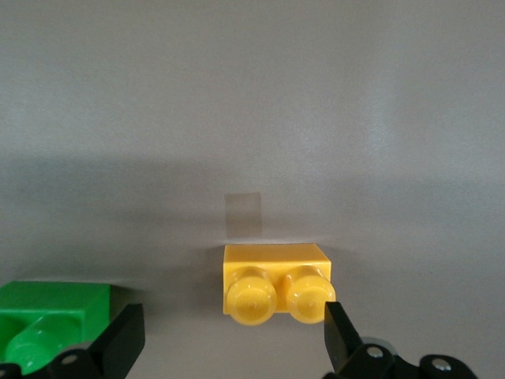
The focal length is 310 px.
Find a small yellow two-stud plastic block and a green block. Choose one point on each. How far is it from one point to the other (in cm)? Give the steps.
Small yellow two-stud plastic block: at (269, 279), depth ~ 16.9 cm
Green block: at (46, 316), depth ~ 16.4 cm
Offset across the image ~ 12.2 cm
Depth offset = 16.9 - 16.4 = 0.5 cm
Straight-line distance = sqrt(offset across the image**2 + depth offset**2) = sqrt(12.2**2 + 0.5**2) = 12.2 cm
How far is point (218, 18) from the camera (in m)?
0.19
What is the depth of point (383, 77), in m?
0.20
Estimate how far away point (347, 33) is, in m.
0.20
